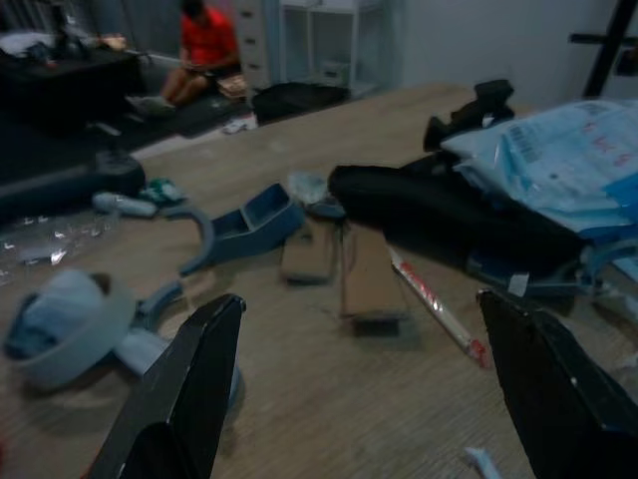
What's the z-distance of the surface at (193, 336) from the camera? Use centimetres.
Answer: approximately 8.2 cm
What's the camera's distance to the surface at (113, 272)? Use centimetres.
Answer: approximately 35.8 cm
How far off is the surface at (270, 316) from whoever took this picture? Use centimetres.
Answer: approximately 30.8 cm
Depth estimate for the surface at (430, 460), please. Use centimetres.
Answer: approximately 22.1 cm
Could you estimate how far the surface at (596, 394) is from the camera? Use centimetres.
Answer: approximately 6.8 cm
